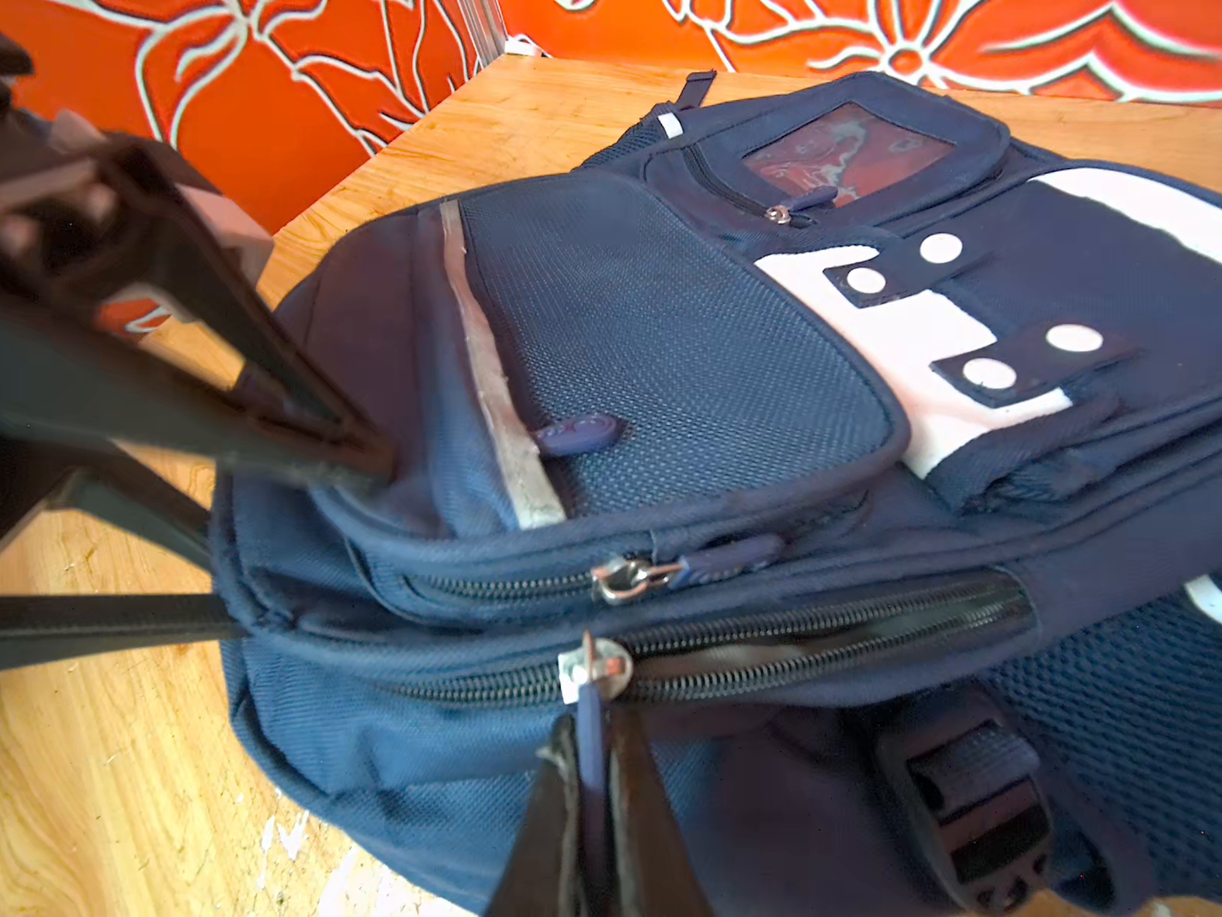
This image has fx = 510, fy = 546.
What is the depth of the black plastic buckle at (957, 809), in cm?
12.5
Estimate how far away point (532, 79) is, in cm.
60.0
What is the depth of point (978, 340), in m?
0.162
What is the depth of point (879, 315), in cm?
17.7
